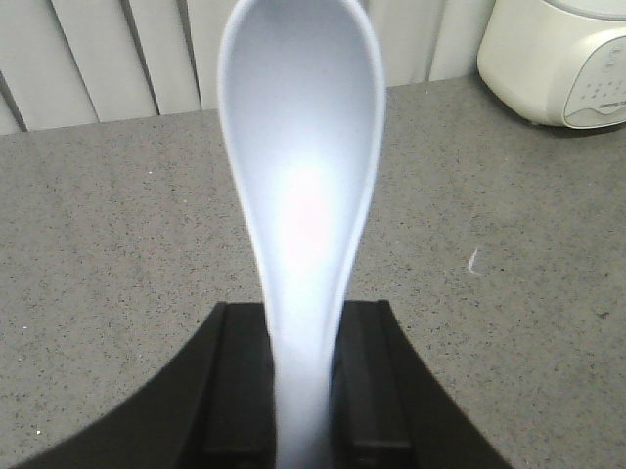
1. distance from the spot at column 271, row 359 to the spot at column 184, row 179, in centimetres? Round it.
54 cm
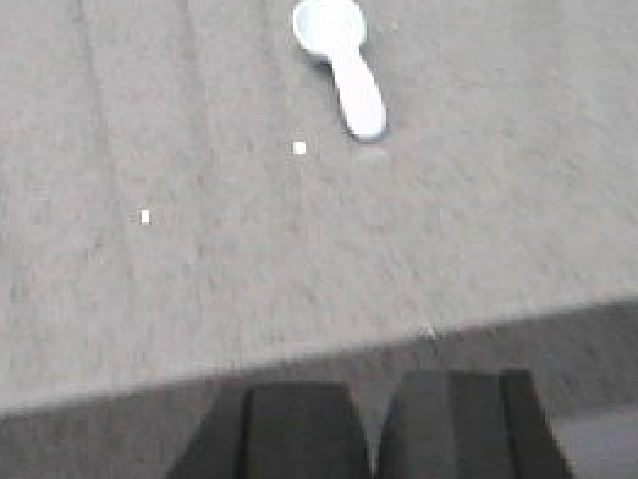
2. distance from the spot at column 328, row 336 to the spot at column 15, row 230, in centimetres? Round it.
16 cm
